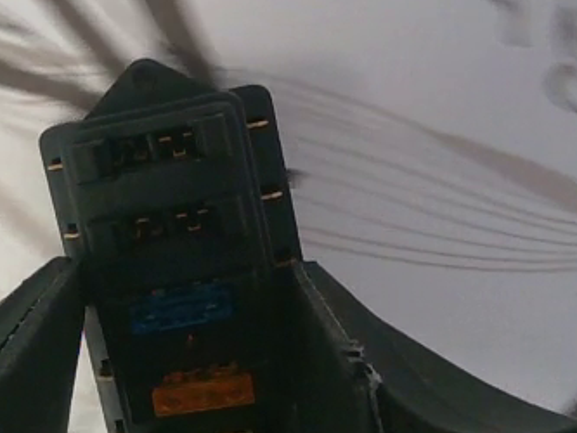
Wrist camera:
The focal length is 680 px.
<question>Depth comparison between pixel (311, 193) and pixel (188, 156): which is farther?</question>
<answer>pixel (311, 193)</answer>
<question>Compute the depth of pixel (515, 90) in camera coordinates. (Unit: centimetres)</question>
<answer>16.2 centimeters</answer>
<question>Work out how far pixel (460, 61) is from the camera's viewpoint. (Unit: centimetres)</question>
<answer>16.0 centimeters</answer>
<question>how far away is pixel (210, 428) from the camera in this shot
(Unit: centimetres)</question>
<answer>14.1 centimeters</answer>
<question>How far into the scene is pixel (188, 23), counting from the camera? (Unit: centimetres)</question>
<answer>15.1 centimeters</answer>
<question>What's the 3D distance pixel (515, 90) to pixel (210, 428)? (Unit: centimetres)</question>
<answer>10.1 centimeters</answer>
